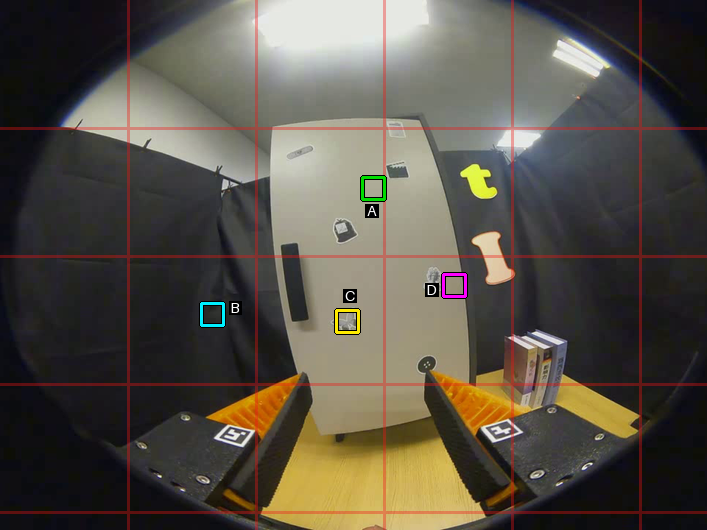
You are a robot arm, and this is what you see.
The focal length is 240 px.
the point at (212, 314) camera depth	96.3 cm
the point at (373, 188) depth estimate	34.4 cm
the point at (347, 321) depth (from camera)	31.9 cm
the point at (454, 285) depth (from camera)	32.9 cm
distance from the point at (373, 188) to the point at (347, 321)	22.4 cm
